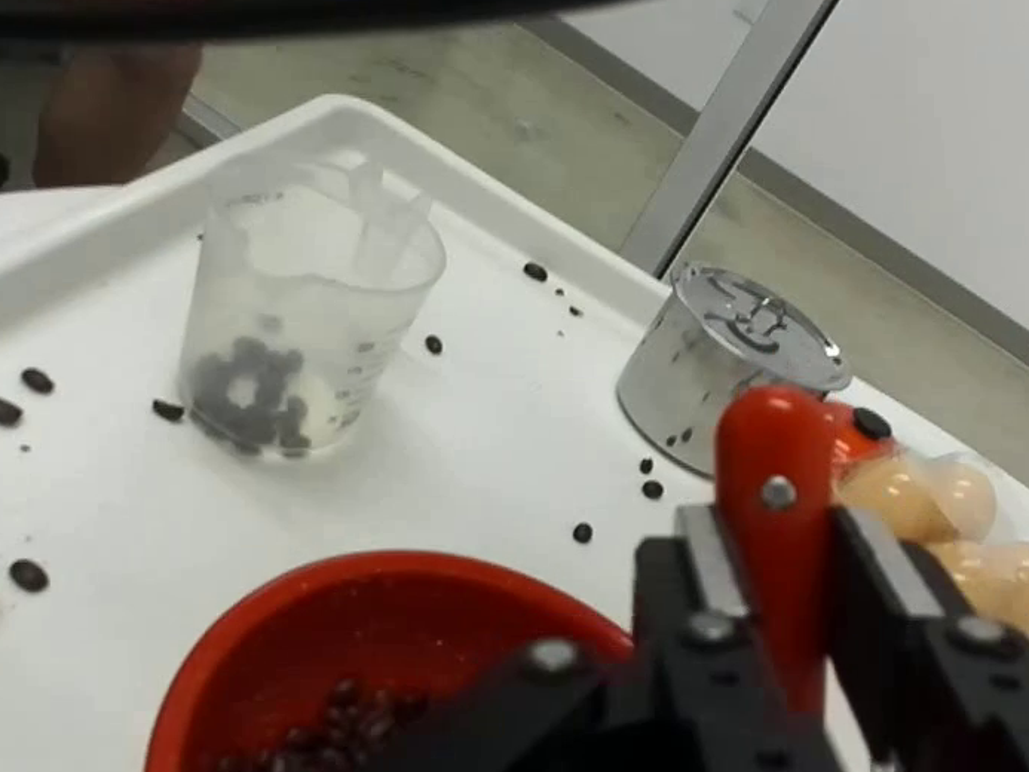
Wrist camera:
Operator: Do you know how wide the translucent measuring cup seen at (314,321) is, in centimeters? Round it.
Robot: About 7 centimeters.
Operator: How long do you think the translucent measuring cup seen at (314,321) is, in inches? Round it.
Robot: My estimate is 5 inches.
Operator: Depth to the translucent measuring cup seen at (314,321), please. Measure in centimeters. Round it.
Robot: Its depth is about 35 centimeters.
